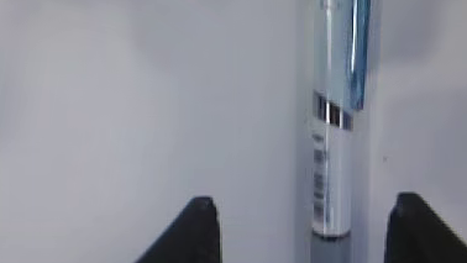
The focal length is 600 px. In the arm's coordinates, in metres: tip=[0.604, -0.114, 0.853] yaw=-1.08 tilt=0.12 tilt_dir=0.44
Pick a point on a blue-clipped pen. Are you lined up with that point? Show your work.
Blue-clipped pen: pixel (334, 133)
Where the gripper would land: (294, 110)
Offset right in the picture ≈ 0.011 m
Offset up in the picture ≈ -0.005 m
Picture right, in the arm's axes = (cos(yaw), sin(yaw)) = (cos(-1.08), sin(-1.08)) = (0.471, -0.882)
Picture up, in the arm's axes = (-sin(yaw), cos(yaw)) = (0.882, 0.471)
Move = offset right × picture right + offset up × picture up = 0.011 × (0.471, -0.882) + (-0.005) × (0.882, 0.471) = (0.001, -0.012) m
New position = tip + move = (0.604, -0.114) + (0.001, -0.012) = (0.605, -0.126) m
Distance to move = √(0.001² + (-0.012)²) = 0.012 m
Lined up (within 0.02 m)? 0.012 < 0.02, so yes
